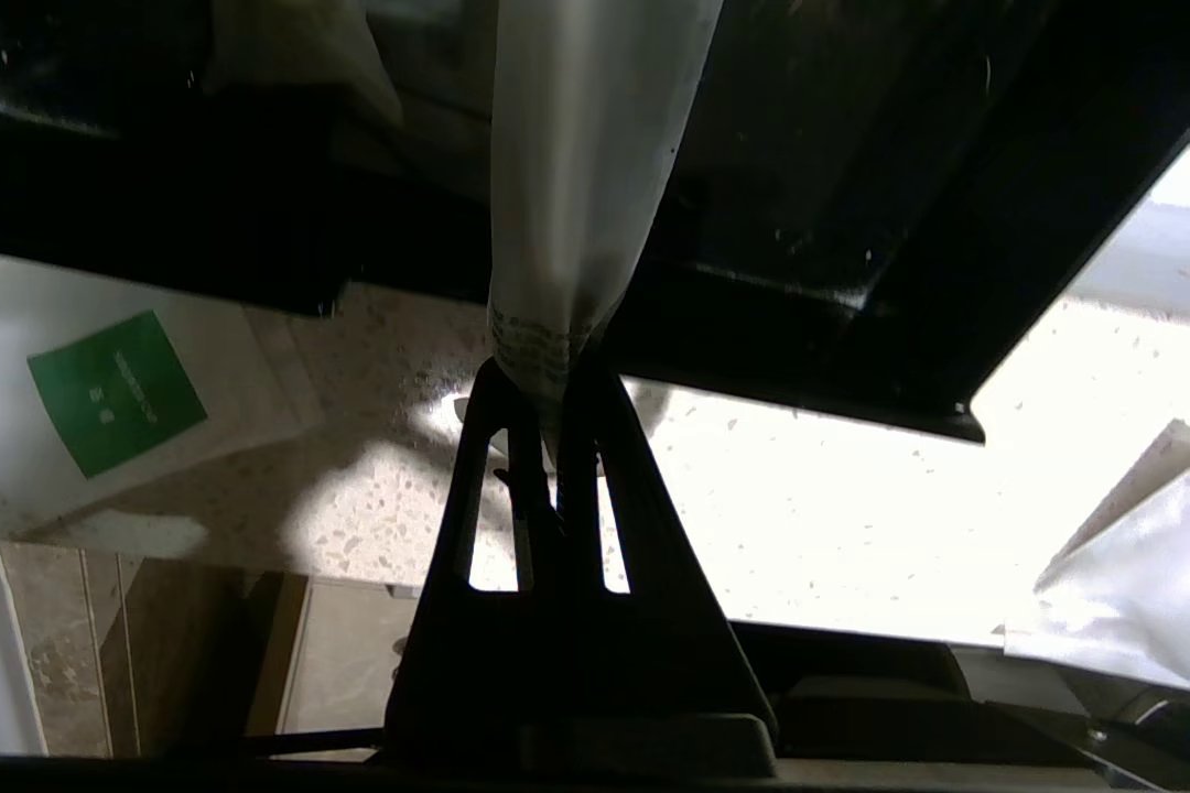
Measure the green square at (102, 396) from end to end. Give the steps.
True span ≈ 2.8 cm
Opposite edges: (52, 422), (178, 359)
Span in pixels = √((178 - 52)² + (422 - 359)²) = 141 px
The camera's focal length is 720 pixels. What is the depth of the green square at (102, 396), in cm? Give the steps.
Depth = focal length × true span / span in pixels = 720 × 2.8 / 141 = 14.3 cm
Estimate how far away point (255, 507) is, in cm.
20.3
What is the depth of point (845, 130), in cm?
14.6
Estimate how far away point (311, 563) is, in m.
0.217
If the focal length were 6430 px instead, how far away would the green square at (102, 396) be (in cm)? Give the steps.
Depth = focal length × true span / span in pixels = 6430 × 2.8 / 141 = 127.7 cm
